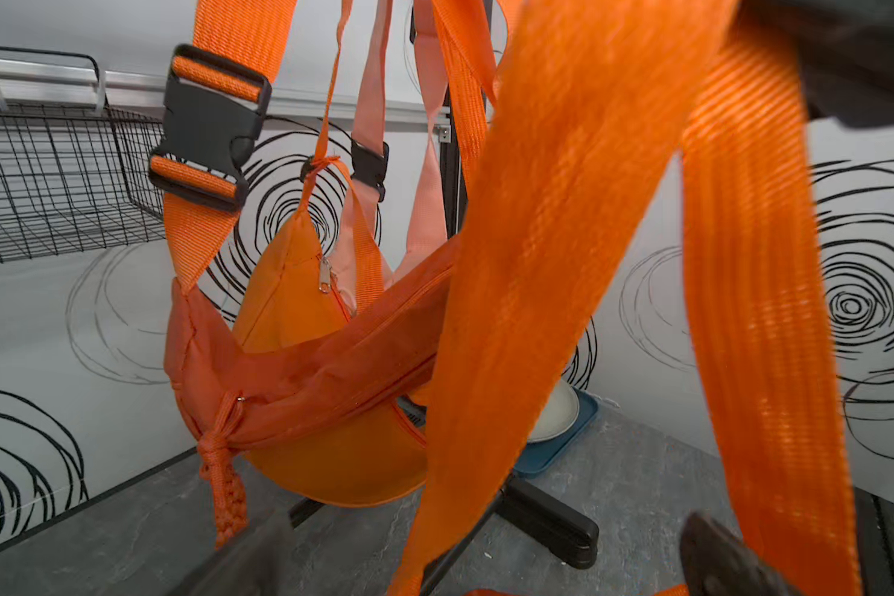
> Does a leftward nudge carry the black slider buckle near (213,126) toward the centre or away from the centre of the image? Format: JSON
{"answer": "away from the centre"}
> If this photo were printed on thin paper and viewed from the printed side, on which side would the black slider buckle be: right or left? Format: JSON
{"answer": "left"}
